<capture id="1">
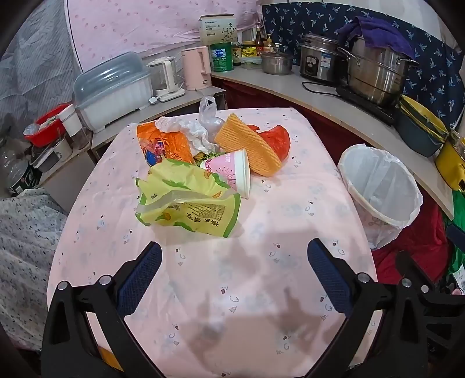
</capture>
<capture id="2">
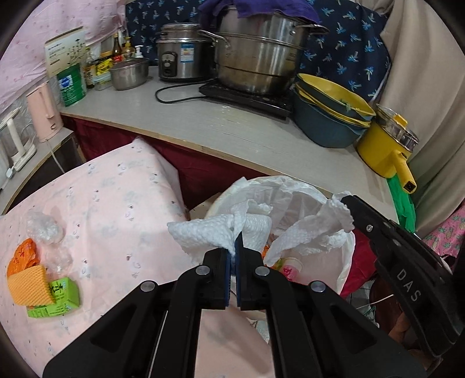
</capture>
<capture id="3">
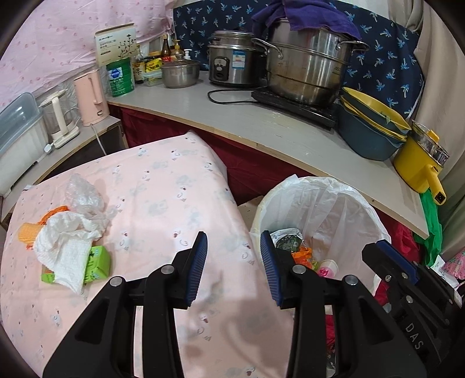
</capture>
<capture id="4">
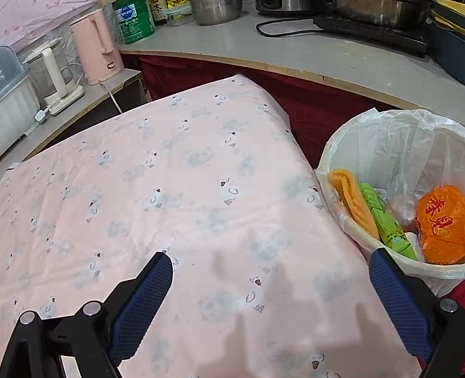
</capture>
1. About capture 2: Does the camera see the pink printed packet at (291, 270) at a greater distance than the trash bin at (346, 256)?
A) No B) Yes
B)
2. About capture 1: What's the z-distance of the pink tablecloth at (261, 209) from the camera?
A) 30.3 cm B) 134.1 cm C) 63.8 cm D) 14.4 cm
A)
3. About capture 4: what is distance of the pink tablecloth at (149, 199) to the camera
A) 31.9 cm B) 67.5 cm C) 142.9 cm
A)
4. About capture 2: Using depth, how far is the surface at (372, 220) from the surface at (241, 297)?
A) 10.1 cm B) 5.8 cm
A)
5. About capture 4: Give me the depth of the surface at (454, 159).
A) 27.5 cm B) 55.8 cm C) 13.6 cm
A)
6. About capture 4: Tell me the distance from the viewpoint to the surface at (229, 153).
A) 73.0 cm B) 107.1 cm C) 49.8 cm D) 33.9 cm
D)
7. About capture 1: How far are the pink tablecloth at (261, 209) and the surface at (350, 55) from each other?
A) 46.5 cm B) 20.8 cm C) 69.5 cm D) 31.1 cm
C)
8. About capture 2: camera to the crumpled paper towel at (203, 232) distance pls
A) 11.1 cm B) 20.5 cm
A)
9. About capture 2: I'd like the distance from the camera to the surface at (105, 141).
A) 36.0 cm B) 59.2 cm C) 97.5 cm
B)
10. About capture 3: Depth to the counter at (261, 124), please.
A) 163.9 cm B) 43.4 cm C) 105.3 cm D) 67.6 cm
B)
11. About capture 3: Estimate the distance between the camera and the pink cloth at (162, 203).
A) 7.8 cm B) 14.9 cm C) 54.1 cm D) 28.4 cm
D)
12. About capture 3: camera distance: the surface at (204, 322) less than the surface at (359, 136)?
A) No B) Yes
B)
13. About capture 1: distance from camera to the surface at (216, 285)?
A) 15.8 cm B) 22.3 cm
B)
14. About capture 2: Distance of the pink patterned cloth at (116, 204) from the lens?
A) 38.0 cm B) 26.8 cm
B)
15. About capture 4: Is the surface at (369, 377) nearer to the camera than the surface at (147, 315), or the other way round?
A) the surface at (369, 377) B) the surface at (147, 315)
B)
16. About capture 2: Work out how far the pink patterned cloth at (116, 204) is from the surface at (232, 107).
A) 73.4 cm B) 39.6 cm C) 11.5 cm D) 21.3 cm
B)
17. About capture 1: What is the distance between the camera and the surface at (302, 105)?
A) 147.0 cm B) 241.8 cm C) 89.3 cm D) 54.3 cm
D)
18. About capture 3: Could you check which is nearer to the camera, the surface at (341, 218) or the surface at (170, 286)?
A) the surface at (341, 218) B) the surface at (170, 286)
B)
